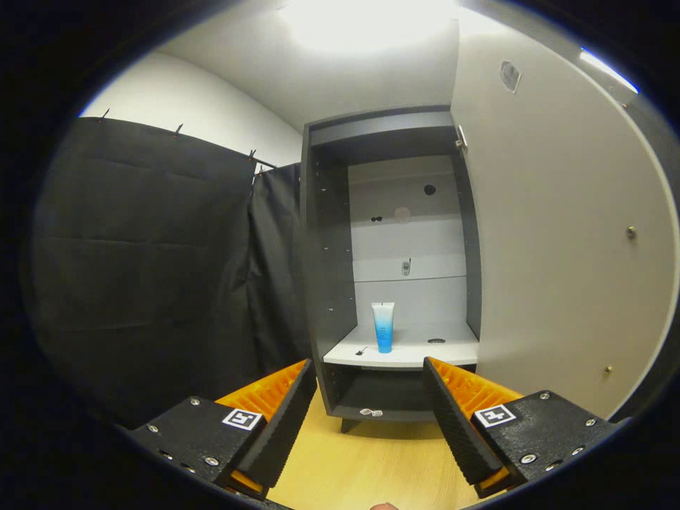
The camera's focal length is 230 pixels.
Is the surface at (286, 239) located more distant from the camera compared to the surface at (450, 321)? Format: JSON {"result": true}
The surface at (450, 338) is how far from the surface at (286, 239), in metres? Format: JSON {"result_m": 0.944}
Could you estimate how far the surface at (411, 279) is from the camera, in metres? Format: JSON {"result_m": 0.662}
